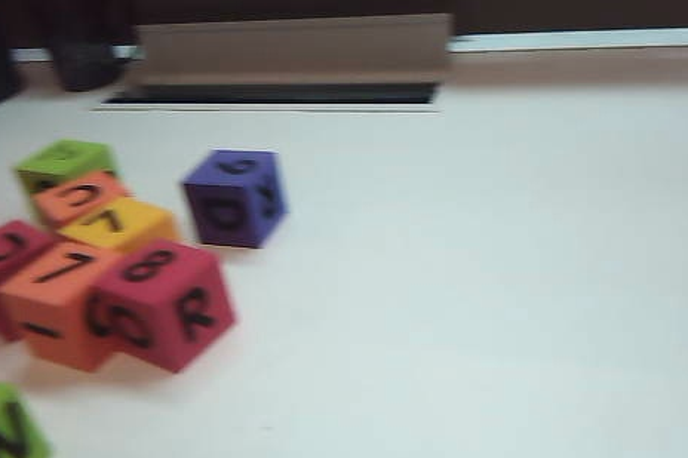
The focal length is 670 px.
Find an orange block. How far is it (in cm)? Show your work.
Location: (43, 297)
Opposite edges: (51, 359), (61, 243)
Apparent size = sqrt((61 - 51)^2 + (359 - 243)^2) = 116 px
Real size: about 6.9 cm
Distance from the camera = focal length * real size / apparent size = 670 * 6.9 / 116 = 39.9 cm
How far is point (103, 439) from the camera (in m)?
0.34
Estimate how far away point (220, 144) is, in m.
0.62
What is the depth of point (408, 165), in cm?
54.3
